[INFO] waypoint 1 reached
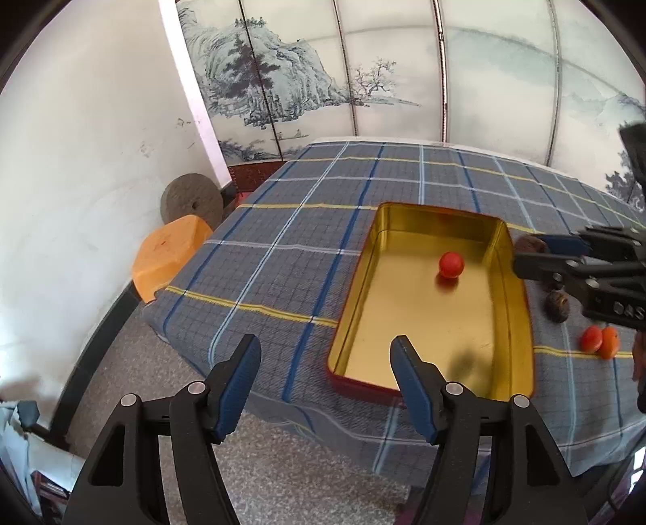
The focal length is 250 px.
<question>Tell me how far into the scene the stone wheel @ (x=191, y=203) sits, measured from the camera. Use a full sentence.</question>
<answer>The range from the camera to the stone wheel @ (x=191, y=203) is 139.8 cm.</answer>
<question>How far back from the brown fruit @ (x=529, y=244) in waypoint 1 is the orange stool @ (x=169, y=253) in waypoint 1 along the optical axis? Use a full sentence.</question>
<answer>Relative to the brown fruit @ (x=529, y=244) in waypoint 1, the orange stool @ (x=169, y=253) in waypoint 1 is further back by 57.6 cm.</answer>
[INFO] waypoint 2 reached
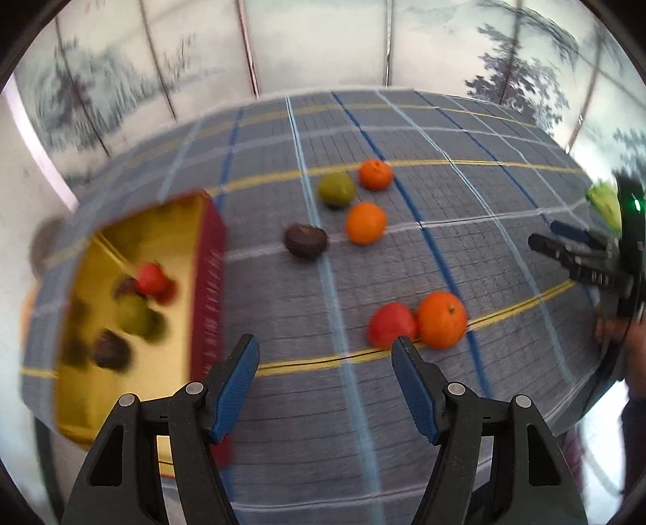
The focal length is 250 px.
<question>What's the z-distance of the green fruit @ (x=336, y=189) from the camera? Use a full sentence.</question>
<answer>From where the picture was taken, the green fruit @ (x=336, y=189) is about 22.7 cm away.</answer>
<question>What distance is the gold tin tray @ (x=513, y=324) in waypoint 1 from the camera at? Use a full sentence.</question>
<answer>The z-distance from the camera to the gold tin tray @ (x=513, y=324) in waypoint 1 is 20.1 cm.</answer>
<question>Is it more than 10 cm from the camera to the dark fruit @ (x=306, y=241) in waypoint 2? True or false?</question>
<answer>true</answer>
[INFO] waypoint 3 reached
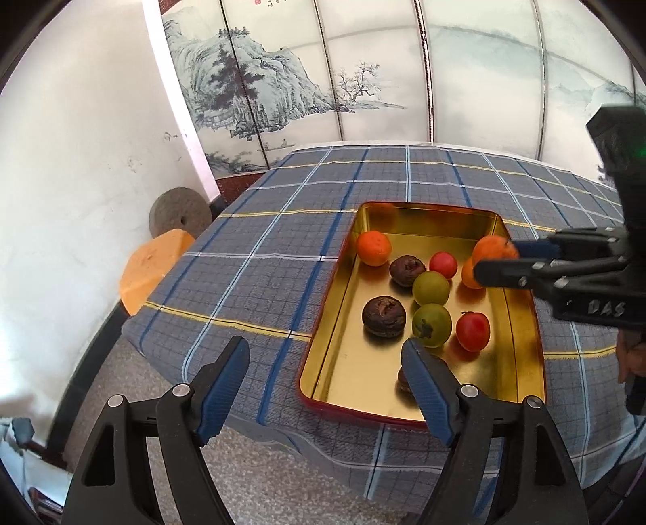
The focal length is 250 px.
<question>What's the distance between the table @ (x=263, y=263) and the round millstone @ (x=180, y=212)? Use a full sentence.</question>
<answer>The distance separating the table @ (x=263, y=263) and the round millstone @ (x=180, y=212) is roughly 139.5 cm.</answer>
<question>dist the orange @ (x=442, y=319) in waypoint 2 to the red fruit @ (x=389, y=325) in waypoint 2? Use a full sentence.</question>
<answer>The segment joining the orange @ (x=442, y=319) in waypoint 2 and the red fruit @ (x=389, y=325) in waypoint 2 has a length of 3.6 cm.</answer>
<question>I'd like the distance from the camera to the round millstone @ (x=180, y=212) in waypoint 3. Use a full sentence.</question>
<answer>The distance between the lens and the round millstone @ (x=180, y=212) in waypoint 3 is 136.9 cm.</answer>
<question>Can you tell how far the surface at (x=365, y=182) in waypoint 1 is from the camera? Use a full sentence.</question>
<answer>From the look of it, the surface at (x=365, y=182) in waypoint 1 is 45.8 cm from the camera.</answer>
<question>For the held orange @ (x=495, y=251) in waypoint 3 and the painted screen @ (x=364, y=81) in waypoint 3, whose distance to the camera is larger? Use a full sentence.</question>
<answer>Depth comparison of the held orange @ (x=495, y=251) in waypoint 3 and the painted screen @ (x=364, y=81) in waypoint 3: the farther is the painted screen.</answer>
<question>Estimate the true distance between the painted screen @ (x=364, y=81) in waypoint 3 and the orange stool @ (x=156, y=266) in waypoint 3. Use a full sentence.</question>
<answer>Measured in 3D, the distance from the painted screen @ (x=364, y=81) in waypoint 3 to the orange stool @ (x=156, y=266) in waypoint 3 is 110.1 cm.</answer>
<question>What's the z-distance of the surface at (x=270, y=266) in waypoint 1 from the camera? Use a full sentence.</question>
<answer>The z-distance from the camera to the surface at (x=270, y=266) in waypoint 1 is 33.6 cm.</answer>
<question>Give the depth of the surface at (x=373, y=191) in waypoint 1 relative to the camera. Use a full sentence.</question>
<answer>The estimated depth of the surface at (x=373, y=191) in waypoint 1 from the camera is 43.0 cm.</answer>
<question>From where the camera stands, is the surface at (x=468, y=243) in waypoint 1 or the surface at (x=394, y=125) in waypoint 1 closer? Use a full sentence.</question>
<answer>Of the two, the surface at (x=468, y=243) in waypoint 1 and the surface at (x=394, y=125) in waypoint 1, the one nearest the camera is the surface at (x=468, y=243) in waypoint 1.</answer>
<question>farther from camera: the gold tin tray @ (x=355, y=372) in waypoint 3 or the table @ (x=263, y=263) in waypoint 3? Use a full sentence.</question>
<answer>As for the gold tin tray @ (x=355, y=372) in waypoint 3 and the table @ (x=263, y=263) in waypoint 3, the farther away is the table.</answer>
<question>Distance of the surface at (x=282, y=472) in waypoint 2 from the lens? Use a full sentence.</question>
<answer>Measured from the camera, the surface at (x=282, y=472) in waypoint 2 is 12.9 cm away.</answer>
